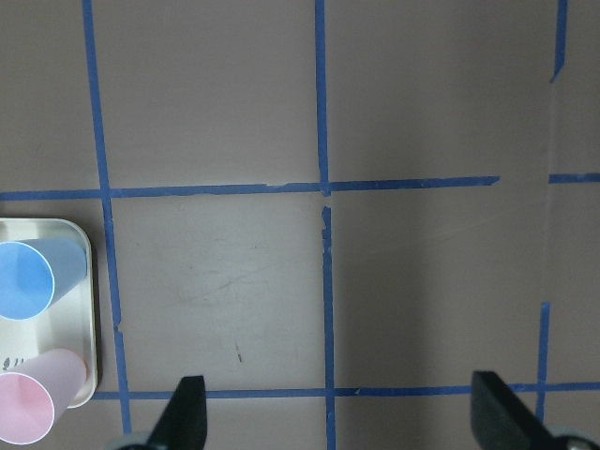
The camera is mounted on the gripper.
the blue cup side-to-side offset from the gripper axis: 25.1cm left
the blue cup depth along approach from the fingertips: 25.0cm
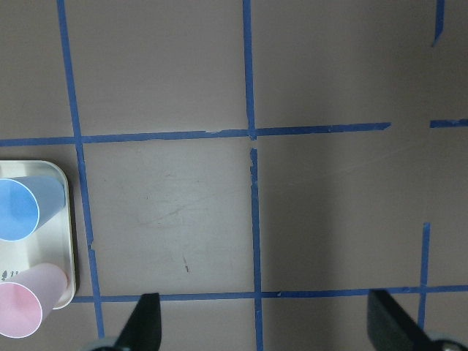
the blue cup at pixel (x=41, y=195) side-to-side offset from the gripper axis: 25.1cm left
the blue cup at pixel (x=41, y=195) depth along approach from the fingertips: 25.3cm
